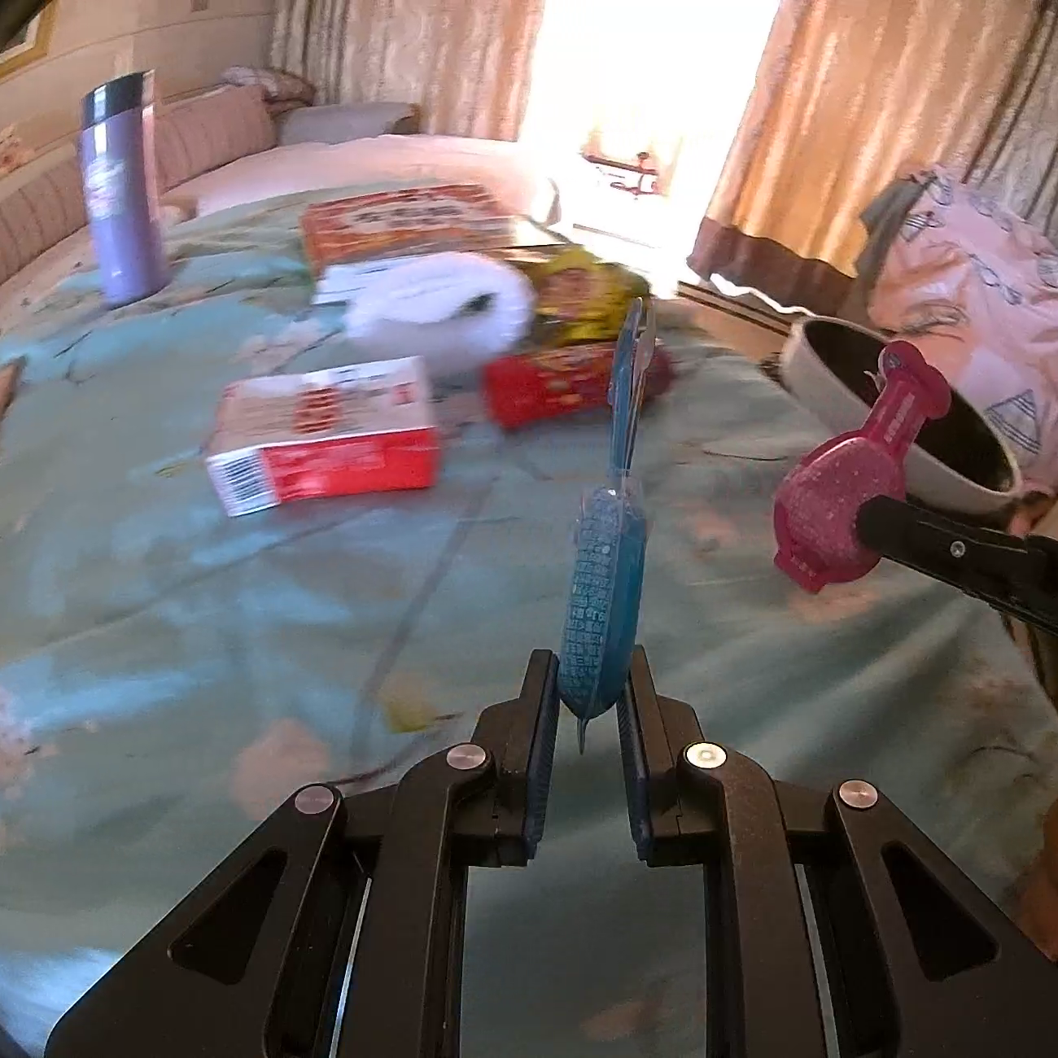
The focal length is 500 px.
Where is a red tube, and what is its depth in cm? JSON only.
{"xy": [557, 383], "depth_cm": 20.7}
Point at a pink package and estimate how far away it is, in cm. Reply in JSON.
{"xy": [850, 497], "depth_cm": 15.4}
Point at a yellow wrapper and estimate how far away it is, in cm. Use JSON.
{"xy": [582, 294], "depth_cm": 23.2}
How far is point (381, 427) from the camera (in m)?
0.161
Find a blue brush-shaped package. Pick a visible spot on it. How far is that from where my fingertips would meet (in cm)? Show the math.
Where the fingertips would meet: pixel (581, 666), depth ≈ 13.1 cm
Blue brush-shaped package: pixel (606, 562), depth ≈ 9.4 cm
Forward = object depth - fingertip depth = 9.4 - 13.1 = -3.7 cm
Right of the fingertips ≈ 0.5 cm
Down from the fingertips ≈ -3.0 cm
Straight-line distance = √(forward² + right² + down²) = √((-3.7)² + 0.5² + (-3.0)²) = 4.8 cm
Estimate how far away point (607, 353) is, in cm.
22.0
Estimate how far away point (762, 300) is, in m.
1.737
